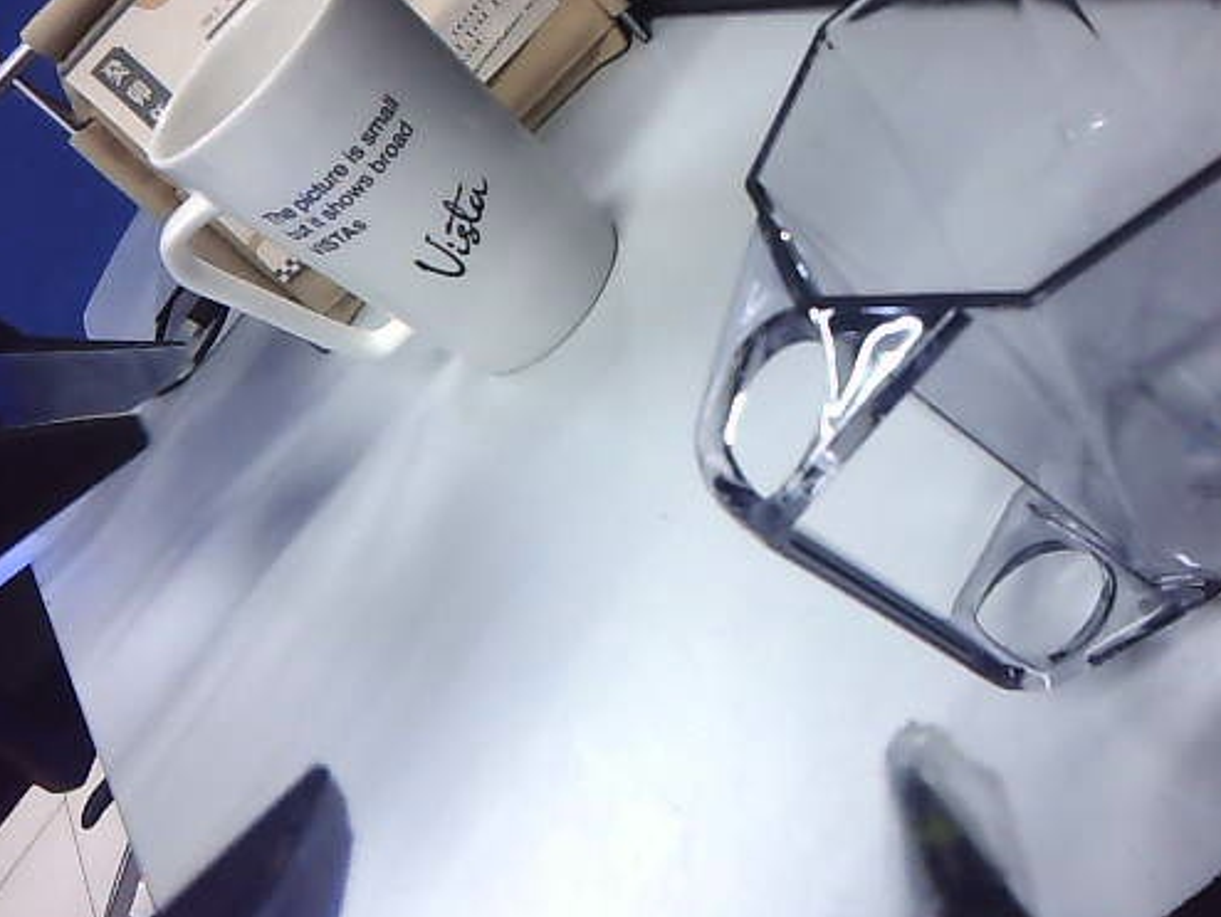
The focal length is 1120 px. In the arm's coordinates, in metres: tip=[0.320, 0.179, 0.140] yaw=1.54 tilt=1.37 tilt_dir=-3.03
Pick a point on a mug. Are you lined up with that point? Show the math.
Mug: pixel (329, 124)
Going straight down, the gripper lands: below the image
Error right in the image ≈ -0.126 m
Error up in the image ≈ 0.207 m
Image right, in the arm's axes = (cos(yaw), sin(yaw)) = (cos(1.54), sin(1.54)) = (0.031, 1.000)
Image up, in the arm's axes = (-sin(yaw), cos(yaw)) = (-1.000, 0.031)
Move = error right · image right + error up · image up = -0.126 · (0.031, 1.000) + 0.207 · (-1.000, 0.031) = (-0.211, -0.120) m
Goal = tip + move = (0.320, 0.179) + (-0.211, -0.120) = (0.109, 0.059) m
Length of the move = √((-0.211)² + (-0.120)²) = 0.243 m
Lined up (within 0.02 m)? 0.243 ≥ 0.02, so no
